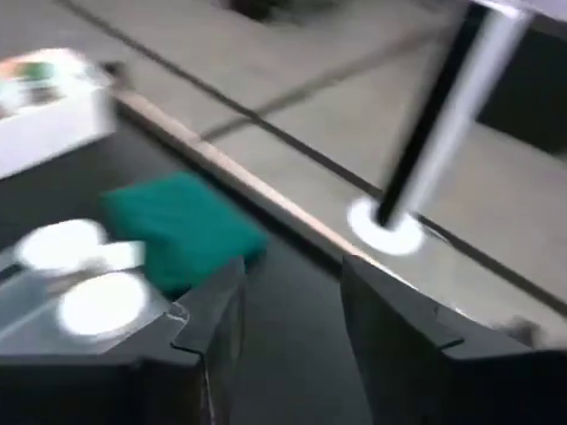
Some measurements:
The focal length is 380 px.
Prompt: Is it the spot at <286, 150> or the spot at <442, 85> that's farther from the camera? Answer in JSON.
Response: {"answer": "spot at <286, 150>"}

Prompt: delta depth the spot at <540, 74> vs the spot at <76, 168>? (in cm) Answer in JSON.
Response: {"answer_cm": 160.4}

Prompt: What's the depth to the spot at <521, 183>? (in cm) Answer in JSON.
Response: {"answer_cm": 207.2}

